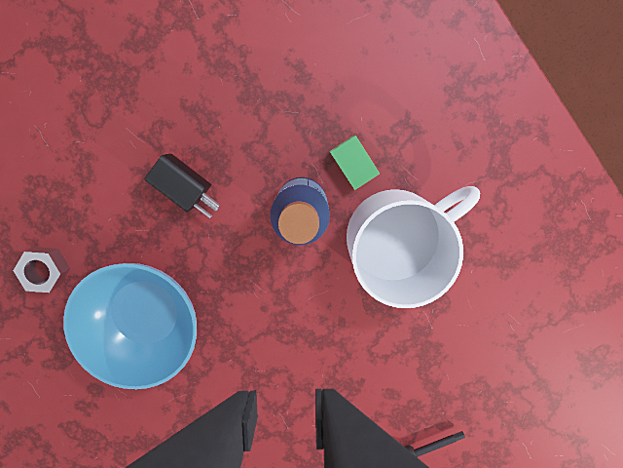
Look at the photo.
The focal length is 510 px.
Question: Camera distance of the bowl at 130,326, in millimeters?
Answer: 510 millimeters

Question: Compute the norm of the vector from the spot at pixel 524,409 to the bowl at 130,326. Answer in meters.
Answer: 0.413 meters

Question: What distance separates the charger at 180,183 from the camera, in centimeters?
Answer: 45.0 centimeters

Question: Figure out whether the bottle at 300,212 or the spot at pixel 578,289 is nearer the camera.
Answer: The bottle at 300,212

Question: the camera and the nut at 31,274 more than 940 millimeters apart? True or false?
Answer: False

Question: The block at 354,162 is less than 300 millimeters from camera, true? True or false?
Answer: False

